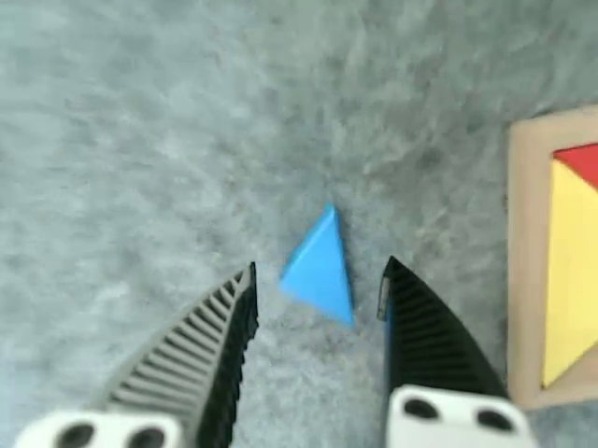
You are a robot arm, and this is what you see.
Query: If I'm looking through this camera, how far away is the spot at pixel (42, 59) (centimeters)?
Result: roughly 12.4cm
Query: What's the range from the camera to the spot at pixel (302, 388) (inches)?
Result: roughly 7.0in
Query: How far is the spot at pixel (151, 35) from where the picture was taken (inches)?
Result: roughly 4.8in
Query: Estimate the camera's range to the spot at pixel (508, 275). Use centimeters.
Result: roughly 16.1cm
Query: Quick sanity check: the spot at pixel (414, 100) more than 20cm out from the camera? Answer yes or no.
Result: no
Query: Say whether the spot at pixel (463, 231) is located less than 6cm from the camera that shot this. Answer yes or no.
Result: no
